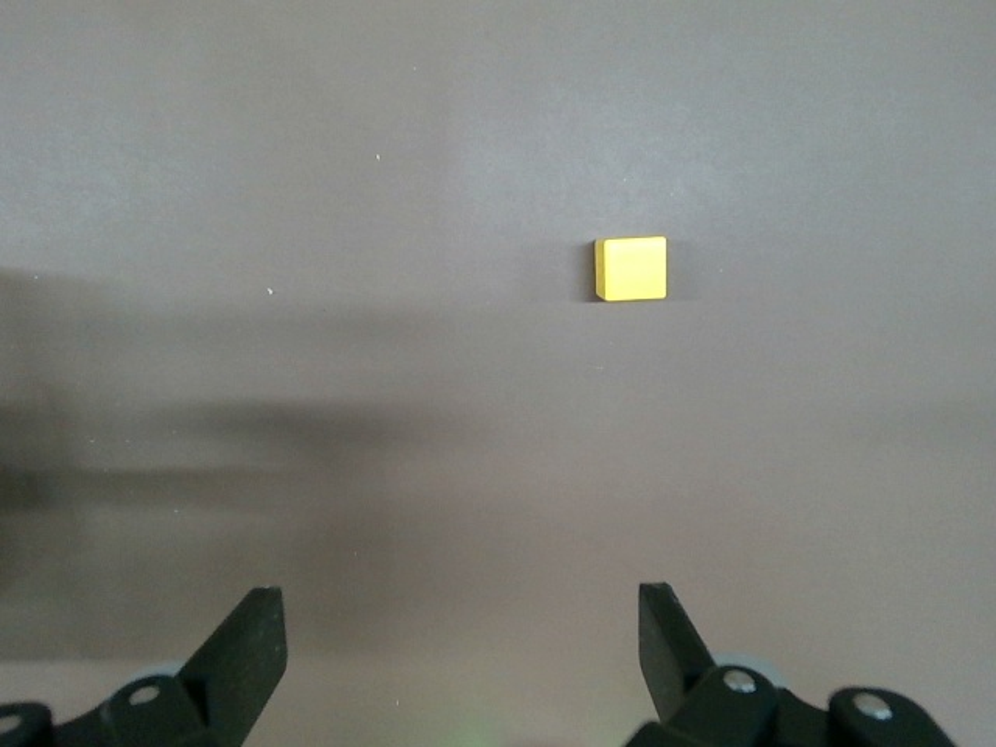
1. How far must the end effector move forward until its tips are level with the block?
around 330 mm
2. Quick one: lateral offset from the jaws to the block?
right: 117 mm
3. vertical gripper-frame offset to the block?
up: 107 mm
